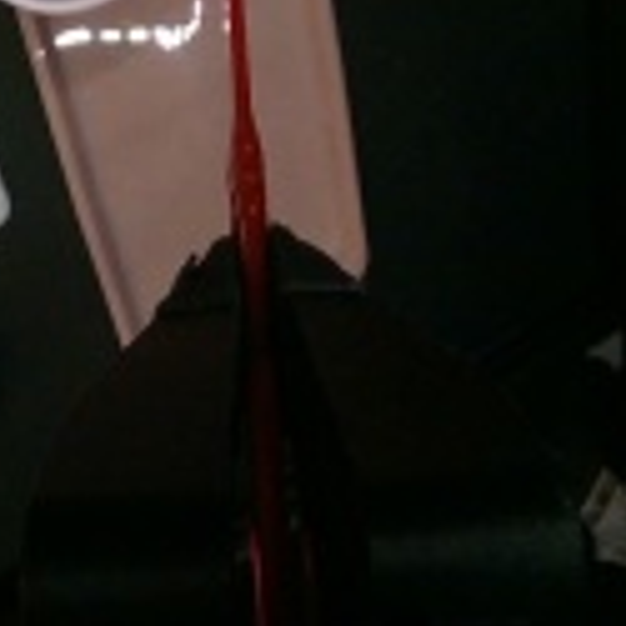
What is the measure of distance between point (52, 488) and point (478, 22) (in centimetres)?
43.7

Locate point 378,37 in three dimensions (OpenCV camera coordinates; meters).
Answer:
(0.037, -0.118, 0.444)

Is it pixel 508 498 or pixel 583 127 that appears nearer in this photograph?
pixel 508 498

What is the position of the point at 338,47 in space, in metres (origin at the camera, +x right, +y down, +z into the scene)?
(0.014, -0.110, 0.429)

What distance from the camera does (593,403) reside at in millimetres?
638

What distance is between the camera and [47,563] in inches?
2.80

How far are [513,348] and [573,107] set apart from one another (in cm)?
13.9

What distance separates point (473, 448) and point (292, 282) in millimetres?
41

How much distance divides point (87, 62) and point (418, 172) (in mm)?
216

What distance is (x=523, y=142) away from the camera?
52.2cm

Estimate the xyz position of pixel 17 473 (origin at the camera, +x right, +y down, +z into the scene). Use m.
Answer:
(-0.176, 0.072, 0.461)

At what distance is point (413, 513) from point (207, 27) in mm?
349

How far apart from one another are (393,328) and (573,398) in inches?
21.78

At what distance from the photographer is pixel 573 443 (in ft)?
2.13

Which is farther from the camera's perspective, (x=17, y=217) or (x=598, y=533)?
(x=598, y=533)

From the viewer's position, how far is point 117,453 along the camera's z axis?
0.265 ft

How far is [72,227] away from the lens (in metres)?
0.41

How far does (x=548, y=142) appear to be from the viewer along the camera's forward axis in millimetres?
531

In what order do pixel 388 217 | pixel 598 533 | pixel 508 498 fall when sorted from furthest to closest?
pixel 598 533 > pixel 388 217 > pixel 508 498

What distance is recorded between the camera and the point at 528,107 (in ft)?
1.68

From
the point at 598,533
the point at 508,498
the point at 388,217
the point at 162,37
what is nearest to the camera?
the point at 508,498

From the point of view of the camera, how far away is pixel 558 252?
0.58 m

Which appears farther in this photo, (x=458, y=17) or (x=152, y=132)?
(x=458, y=17)
